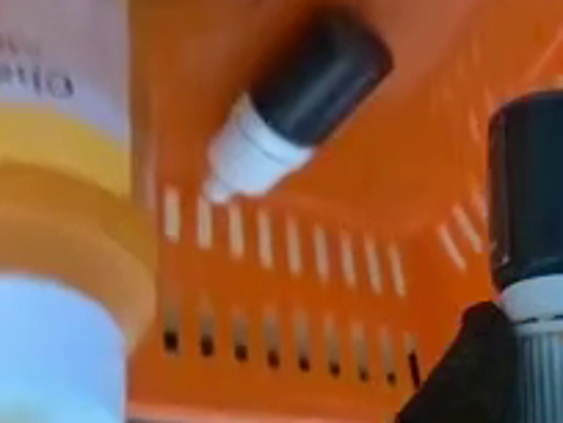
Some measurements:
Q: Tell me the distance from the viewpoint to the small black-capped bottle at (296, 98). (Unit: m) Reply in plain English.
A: 0.172m from the camera.
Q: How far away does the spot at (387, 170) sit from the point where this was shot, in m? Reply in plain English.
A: 0.208m from the camera.
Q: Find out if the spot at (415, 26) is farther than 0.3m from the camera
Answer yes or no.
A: no
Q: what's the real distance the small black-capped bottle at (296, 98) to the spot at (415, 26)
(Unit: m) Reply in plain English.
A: My estimate is 0.031m.
